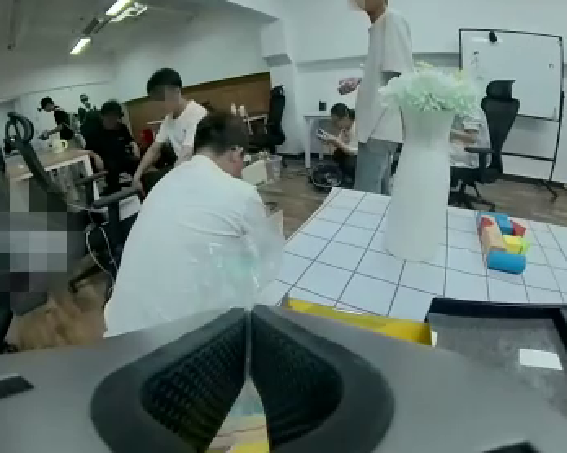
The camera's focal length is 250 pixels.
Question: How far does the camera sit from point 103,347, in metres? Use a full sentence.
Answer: Point 103,347 is at a depth of 0.063 metres.

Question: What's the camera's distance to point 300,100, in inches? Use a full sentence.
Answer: In camera coordinates, point 300,100 has a depth of 133.8 inches.

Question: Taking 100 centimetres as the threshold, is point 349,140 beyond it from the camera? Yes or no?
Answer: Yes.

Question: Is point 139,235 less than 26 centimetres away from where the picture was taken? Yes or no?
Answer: No.

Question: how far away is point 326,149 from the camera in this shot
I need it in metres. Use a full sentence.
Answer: In camera coordinates, point 326,149 has a depth of 3.599 metres.

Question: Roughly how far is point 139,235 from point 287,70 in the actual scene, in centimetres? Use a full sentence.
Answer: A string stretched from point 139,235 to point 287,70 would measure 346.5 centimetres.

